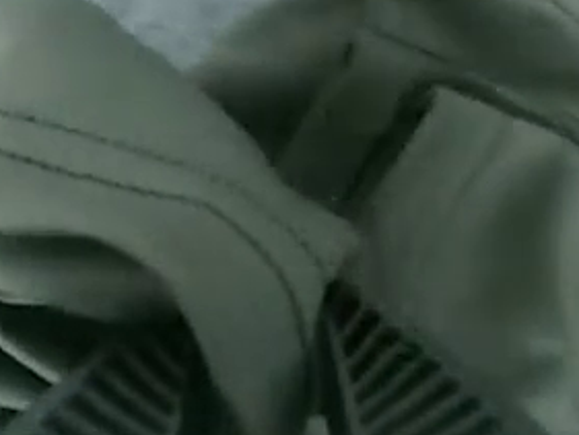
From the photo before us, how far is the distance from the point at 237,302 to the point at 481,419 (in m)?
0.033

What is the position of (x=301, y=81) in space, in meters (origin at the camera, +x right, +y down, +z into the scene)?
(0.003, -0.029, 0.200)

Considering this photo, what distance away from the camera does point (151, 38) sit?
0.233m

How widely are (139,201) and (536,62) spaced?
0.106m

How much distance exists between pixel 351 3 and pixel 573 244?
2.74 inches

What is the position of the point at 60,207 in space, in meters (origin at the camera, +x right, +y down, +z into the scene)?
(-0.027, -0.001, 0.111)

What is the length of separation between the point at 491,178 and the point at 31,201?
0.107 meters

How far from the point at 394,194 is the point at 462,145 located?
0.018m

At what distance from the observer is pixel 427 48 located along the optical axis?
19.1 cm

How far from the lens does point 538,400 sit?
0.645ft

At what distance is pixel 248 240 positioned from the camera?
4.64 inches

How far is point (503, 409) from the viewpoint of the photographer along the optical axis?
99 mm

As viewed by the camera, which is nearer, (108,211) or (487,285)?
(108,211)

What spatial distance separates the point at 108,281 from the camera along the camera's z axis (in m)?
0.118

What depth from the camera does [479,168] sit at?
0.623ft

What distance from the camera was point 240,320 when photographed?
11.6cm

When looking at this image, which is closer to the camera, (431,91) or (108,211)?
(108,211)

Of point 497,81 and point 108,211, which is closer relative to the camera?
point 108,211

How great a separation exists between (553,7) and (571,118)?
2.4 cm

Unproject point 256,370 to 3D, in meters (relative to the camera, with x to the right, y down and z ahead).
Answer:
(-0.004, 0.019, 0.118)

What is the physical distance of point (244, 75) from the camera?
0.204m
